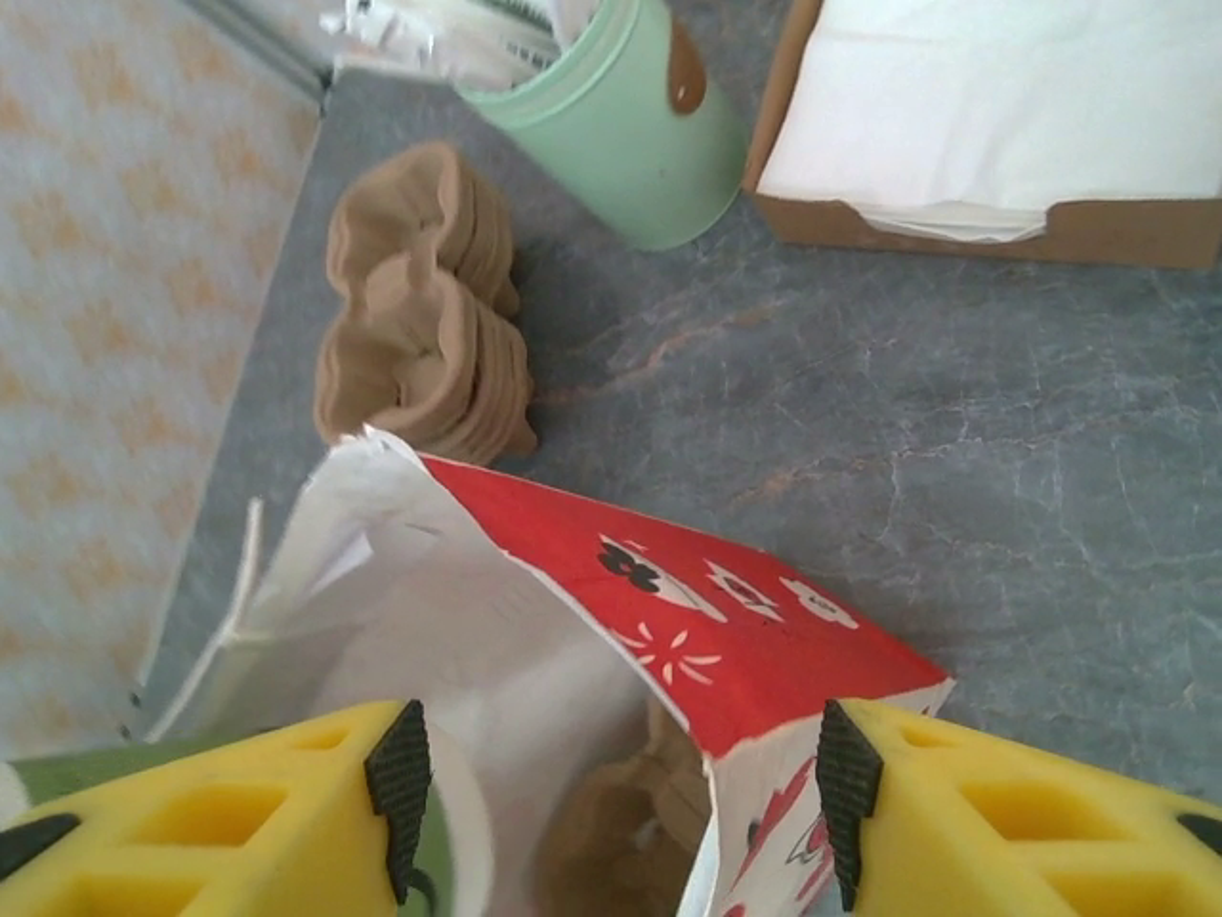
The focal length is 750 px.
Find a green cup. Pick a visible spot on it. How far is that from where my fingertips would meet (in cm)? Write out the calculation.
Where the fingertips would meet: pixel (621, 733), depth ≈ 9.3 cm
Green cup: pixel (625, 123), depth ≈ 37.5 cm
Ahead = object depth - fingertip depth = 37.5 - 9.3 = 28.2 cm
Right of the fingertips ≈ 0.3 cm
Down from the fingertips ≈ -20.1 cm
Total distance = √(ahead² + right² + down²) = √(28.2² + 0.3² + (-20.1)²) = 34.6 cm
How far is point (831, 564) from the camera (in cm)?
37.3
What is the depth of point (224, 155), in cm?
74.5
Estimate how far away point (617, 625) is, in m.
0.151
